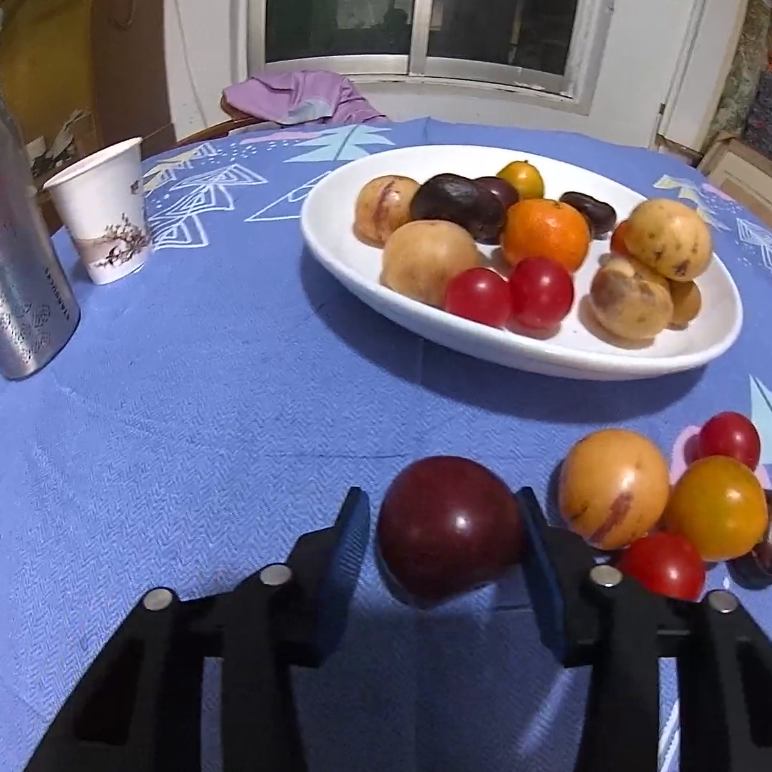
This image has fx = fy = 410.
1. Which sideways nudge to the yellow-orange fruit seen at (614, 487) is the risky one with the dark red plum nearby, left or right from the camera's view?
Left.
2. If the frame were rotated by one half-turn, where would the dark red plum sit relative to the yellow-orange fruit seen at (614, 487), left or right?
Right.
